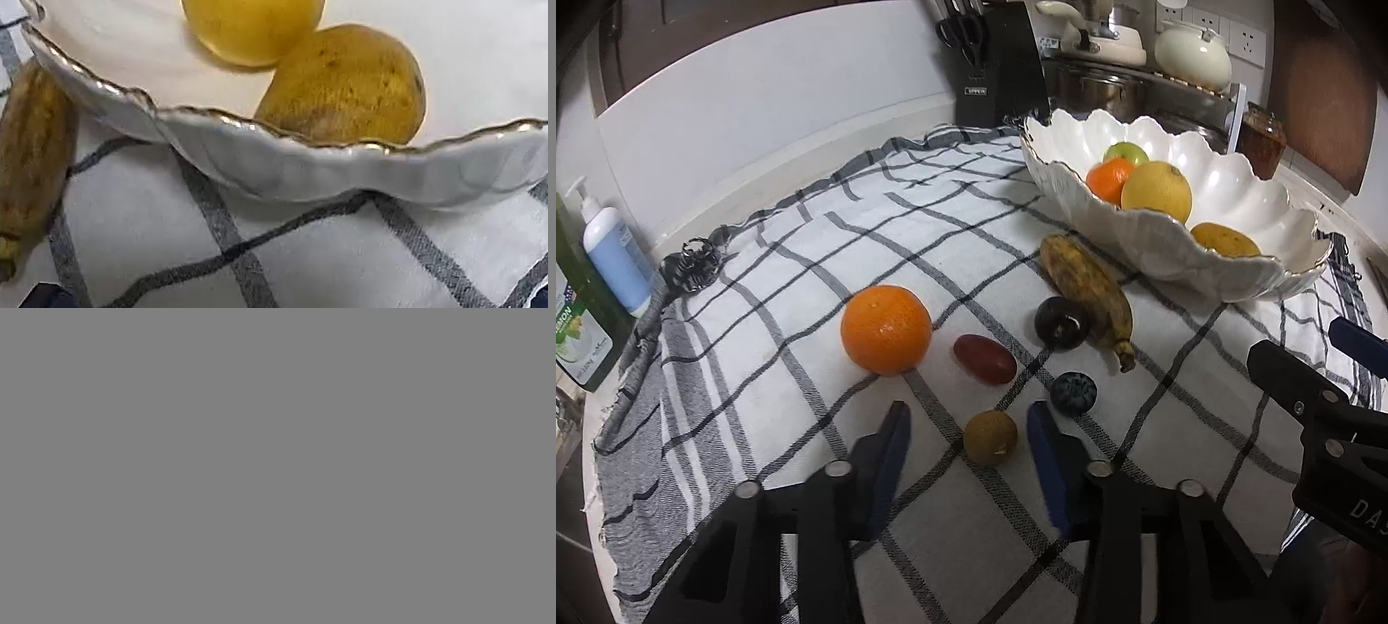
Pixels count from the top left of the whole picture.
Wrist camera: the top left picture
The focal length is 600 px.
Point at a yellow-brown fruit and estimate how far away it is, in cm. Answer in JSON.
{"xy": [343, 83], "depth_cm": 16.0}
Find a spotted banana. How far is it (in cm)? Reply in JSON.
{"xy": [33, 161], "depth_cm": 17.6}
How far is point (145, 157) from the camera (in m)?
0.210
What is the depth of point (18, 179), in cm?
17.0
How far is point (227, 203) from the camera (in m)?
0.195
